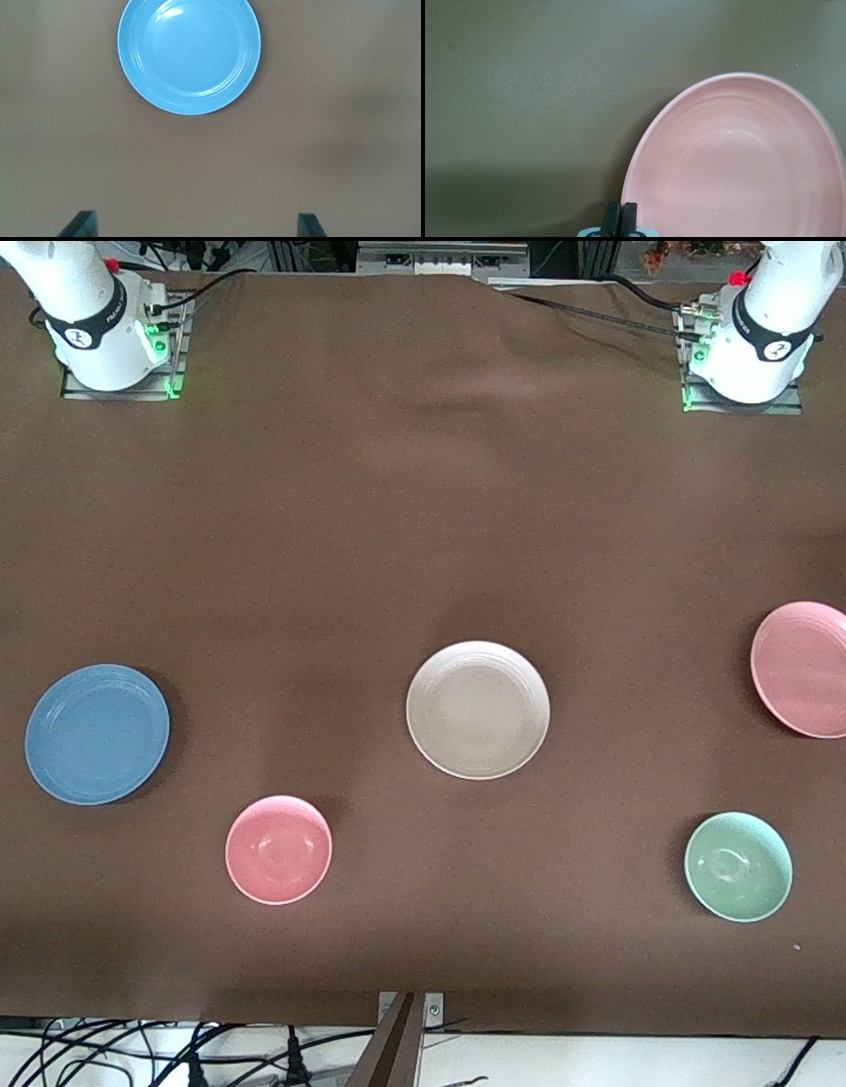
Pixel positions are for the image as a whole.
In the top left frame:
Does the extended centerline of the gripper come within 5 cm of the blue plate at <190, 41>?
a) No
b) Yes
a
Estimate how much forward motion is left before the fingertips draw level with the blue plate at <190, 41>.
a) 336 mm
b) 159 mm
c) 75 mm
a
